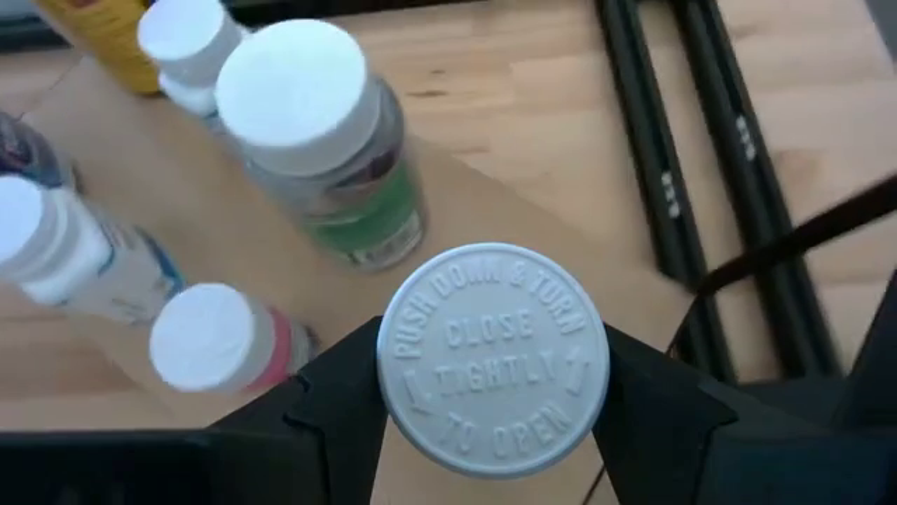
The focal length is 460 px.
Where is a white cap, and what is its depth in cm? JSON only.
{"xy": [297, 97], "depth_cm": 14.1}
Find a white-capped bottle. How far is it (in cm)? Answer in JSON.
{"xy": [86, 264], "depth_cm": 19.1}
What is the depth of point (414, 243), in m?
0.236
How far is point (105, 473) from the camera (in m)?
0.036
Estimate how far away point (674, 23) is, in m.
0.333
